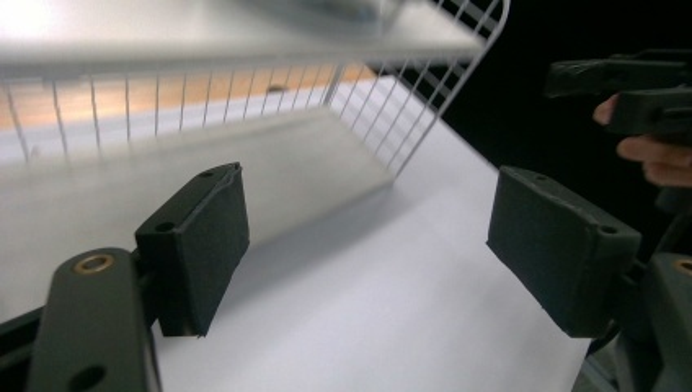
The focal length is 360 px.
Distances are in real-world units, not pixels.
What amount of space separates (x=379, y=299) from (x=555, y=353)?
210 mm

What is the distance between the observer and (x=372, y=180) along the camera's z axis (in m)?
0.444

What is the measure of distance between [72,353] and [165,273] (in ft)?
0.081

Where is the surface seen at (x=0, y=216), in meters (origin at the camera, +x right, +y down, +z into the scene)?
(-0.244, 0.014, 0.248)

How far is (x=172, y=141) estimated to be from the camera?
1.151 ft

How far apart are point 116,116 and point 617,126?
410mm

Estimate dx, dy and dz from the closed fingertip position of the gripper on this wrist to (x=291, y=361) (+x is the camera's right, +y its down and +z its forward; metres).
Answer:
(-0.046, 0.130, 0.160)

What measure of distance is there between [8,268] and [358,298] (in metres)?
0.255

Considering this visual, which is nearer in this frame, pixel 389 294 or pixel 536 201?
pixel 536 201

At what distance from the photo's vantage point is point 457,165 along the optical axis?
0.556 m

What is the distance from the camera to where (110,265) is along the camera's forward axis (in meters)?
0.065

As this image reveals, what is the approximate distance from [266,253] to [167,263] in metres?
0.256

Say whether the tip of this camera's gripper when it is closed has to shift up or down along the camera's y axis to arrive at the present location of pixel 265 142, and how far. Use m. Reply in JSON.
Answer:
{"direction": "up", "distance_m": 0.055}

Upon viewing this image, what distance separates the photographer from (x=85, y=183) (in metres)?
0.287

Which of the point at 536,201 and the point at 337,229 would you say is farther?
the point at 337,229

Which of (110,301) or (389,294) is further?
(389,294)

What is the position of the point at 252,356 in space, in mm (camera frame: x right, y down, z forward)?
(-69, 118, 259)

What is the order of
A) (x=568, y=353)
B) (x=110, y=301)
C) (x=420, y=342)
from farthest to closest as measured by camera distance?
(x=568, y=353)
(x=420, y=342)
(x=110, y=301)

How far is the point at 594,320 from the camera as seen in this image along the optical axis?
7.8 cm

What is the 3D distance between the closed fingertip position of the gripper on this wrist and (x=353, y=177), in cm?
32.2

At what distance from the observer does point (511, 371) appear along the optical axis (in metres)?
0.339

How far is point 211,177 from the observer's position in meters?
0.093

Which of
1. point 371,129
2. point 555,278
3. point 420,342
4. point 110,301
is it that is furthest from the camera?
point 371,129

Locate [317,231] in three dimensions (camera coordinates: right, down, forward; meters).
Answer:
(-0.029, 0.035, 0.361)

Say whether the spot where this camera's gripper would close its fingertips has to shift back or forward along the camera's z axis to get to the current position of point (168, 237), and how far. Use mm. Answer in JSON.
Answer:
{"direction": "back", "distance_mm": 39}

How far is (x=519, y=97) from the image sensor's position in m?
0.781

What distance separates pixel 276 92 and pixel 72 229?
29.4 centimetres
